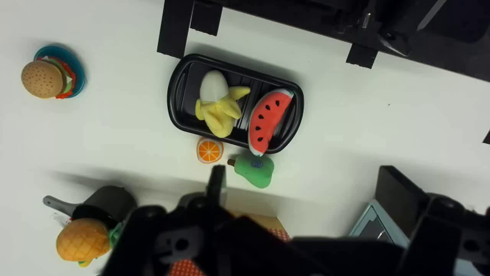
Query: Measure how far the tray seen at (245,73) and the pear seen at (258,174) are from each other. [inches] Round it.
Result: 8
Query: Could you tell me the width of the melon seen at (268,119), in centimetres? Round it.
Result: 5
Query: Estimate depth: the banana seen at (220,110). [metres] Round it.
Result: 0.51
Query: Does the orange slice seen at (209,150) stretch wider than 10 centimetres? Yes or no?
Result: no
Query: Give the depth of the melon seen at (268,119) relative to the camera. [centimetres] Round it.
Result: 52
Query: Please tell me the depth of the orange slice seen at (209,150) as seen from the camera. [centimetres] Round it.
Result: 56
